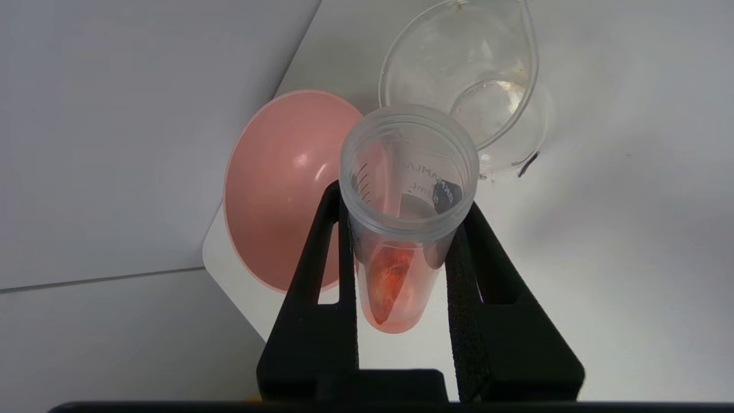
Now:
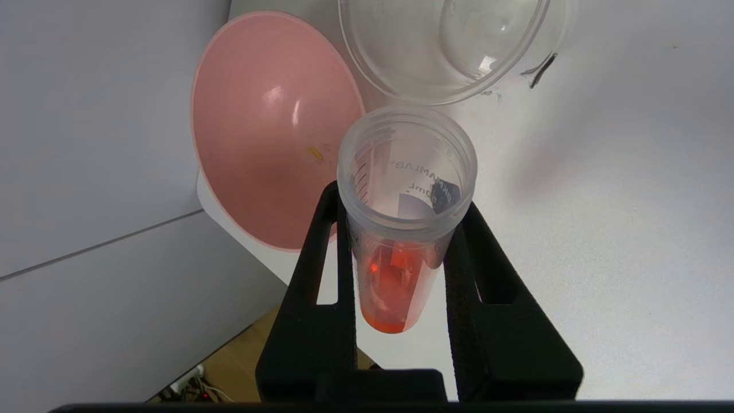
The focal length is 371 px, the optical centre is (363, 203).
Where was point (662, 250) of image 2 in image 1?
[635, 326]
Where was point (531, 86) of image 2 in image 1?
[519, 175]
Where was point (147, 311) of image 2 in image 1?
[117, 368]
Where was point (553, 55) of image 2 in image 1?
[536, 152]
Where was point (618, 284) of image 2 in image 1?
[599, 359]
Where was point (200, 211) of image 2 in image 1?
[201, 268]
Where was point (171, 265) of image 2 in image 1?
[157, 320]
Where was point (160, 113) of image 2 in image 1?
[195, 167]
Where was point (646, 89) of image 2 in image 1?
[610, 183]
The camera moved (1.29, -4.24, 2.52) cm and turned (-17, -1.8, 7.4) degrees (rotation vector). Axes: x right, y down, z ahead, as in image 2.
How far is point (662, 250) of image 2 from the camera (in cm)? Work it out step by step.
In image 1: (635, 326)
Lens distortion: small
Without the rotation = (635, 326) rotated by (17, 1.8, -7.4) degrees = (649, 178)
Shift in y = 178 - 250 = -72 px
Pixels from centre = 178 - 203 = -25 px
Depth = (focal length * move down - pixels from centre * move ahead) / shift = (371 * (-4.24) - (-25) * 2.52) / (-72) = (-1573.04 - (-63)) / (-72) = -1510.04 / (-72) = 21.0 cm
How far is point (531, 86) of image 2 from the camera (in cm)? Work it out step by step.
In image 1: (519, 175)
Lens distortion: small
Without the rotation = (519, 175) rotated by (17, 1.8, -7.4) degrees = (533, 34)
Shift in y = 34 - 86 = -52 px
Pixels from centre = 34 - 203 = -169 px
Depth = (focal length * move down - pixels from centre * move ahead) / shift = (371 * (-4.24) - (-169) * 2.52) / (-52) = (-1573.04 - (-425.88)) / (-52) = -1147.16 / (-52) = 22.1 cm
